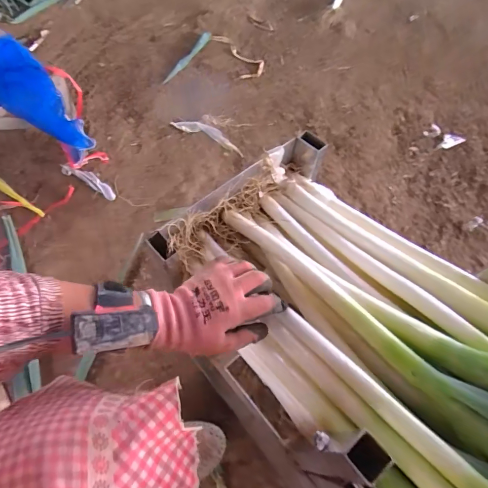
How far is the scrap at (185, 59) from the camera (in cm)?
119.3
